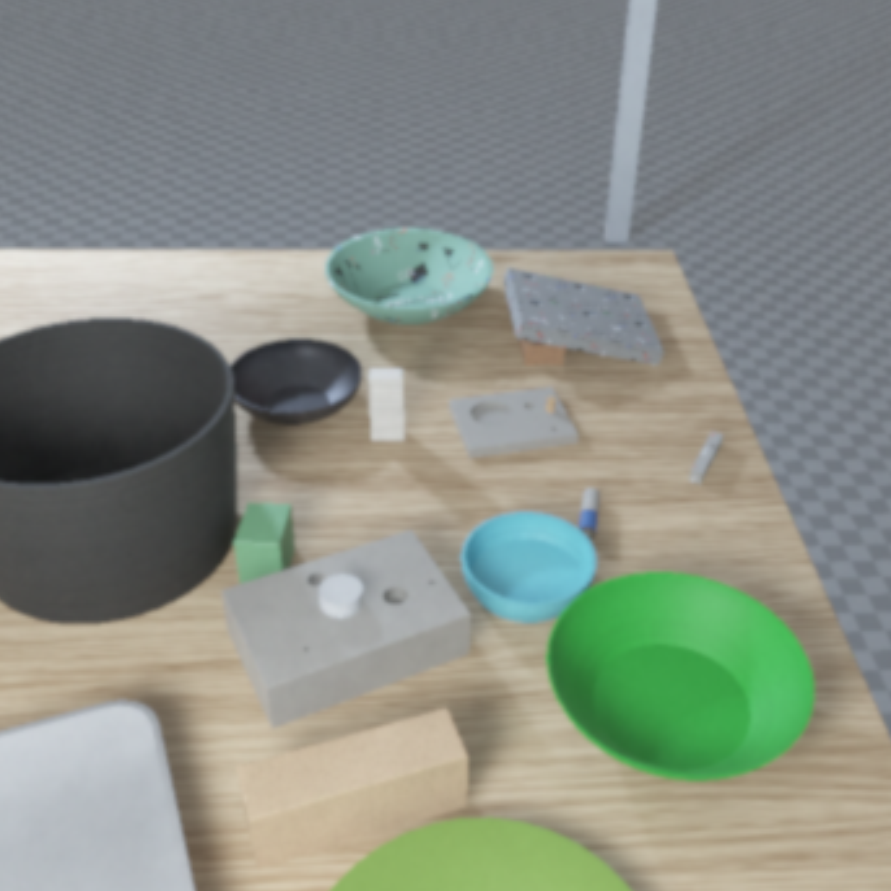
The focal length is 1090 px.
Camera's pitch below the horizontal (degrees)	37
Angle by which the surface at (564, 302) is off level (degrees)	14
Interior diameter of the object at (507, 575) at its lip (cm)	10
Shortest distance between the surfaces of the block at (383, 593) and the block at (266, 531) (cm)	2
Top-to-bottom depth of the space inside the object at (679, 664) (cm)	4
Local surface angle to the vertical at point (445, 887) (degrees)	69
